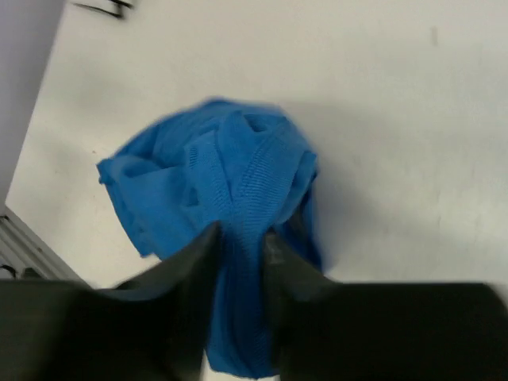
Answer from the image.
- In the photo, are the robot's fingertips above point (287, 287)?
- Yes.
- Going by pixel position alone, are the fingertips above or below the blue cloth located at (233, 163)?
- The fingertips appear below the blue cloth located at (233, 163) in the frame.
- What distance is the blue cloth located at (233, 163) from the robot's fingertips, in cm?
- It measures 3.6 cm.
